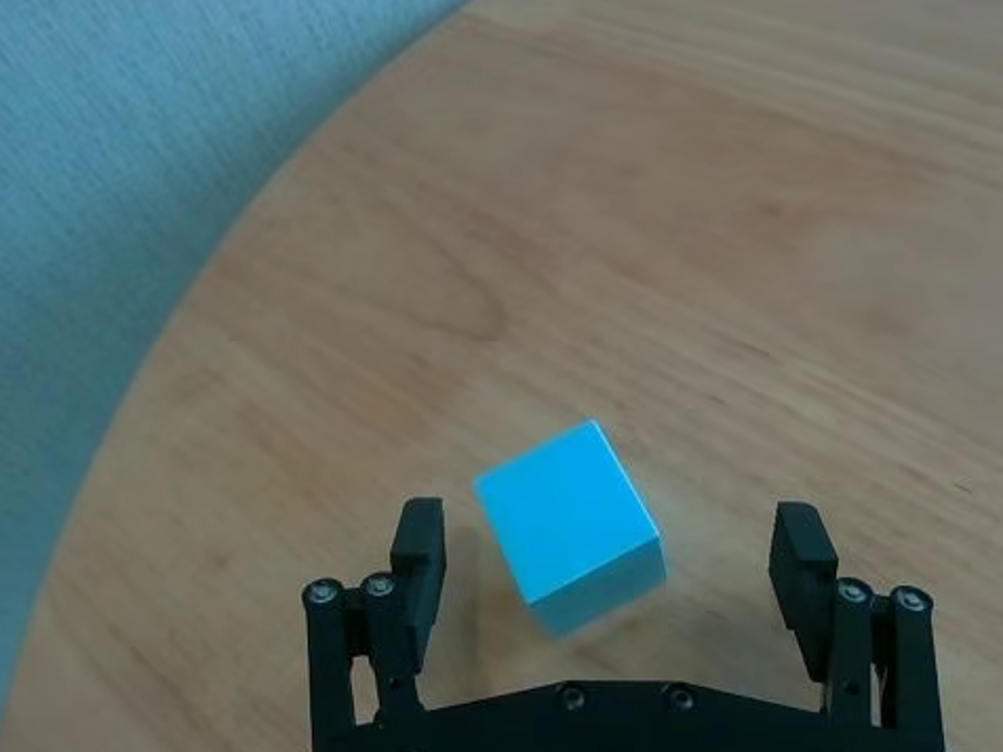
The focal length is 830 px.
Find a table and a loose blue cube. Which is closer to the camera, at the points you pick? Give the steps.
Table: pixel (902, 180), depth ≈ 23.9 cm
Loose blue cube: pixel (567, 525), depth ≈ 16.7 cm
Comparison: 16.7 < 23.9
Closer to the camera: loose blue cube
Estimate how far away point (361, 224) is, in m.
0.266
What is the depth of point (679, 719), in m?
0.109
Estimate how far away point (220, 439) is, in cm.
22.9
